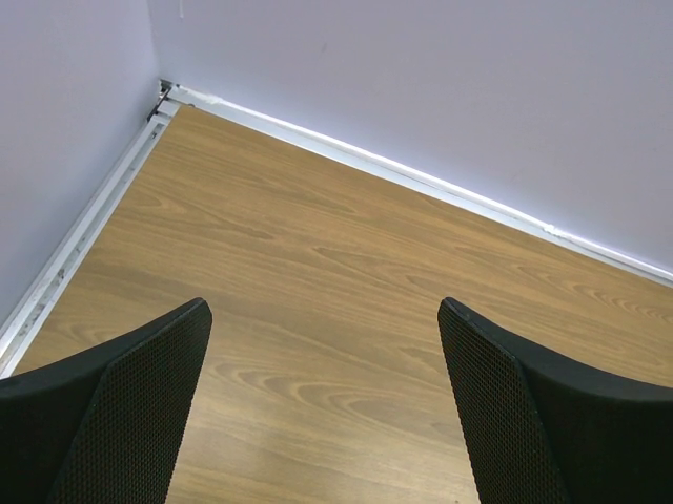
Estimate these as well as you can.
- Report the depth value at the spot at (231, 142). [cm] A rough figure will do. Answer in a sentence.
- The depth is 55 cm.
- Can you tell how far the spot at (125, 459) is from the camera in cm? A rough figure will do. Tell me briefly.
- Estimated at 9 cm.
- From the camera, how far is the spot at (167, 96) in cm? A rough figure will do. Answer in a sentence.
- I'd estimate 57 cm.
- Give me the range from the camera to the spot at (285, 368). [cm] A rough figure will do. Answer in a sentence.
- The spot at (285, 368) sits about 43 cm away.
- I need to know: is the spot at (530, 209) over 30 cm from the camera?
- Yes
